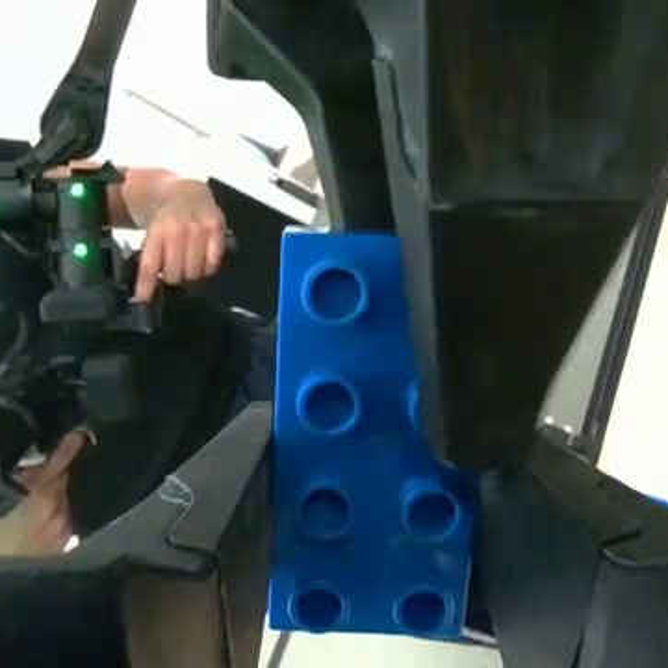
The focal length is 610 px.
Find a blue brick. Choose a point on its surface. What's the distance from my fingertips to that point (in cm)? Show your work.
Where the fingertips would meet: at (381, 435), depth ≈ 10.9 cm
Blue brick: at (375, 507), depth ≈ 9.3 cm
Ahead = object depth - fingertip depth = 9.3 - 10.9 = -1.6 cm
Right of the fingertips ≈ -0.2 cm
Down from the fingertips ≈ 0.8 cm
Straight-line distance = √(ahead² + right² + down²) = √((-1.6)² + (-0.2)² + 0.8²) = 1.8 cm
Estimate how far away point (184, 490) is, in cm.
7.1
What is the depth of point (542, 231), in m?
0.07
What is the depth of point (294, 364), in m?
0.09
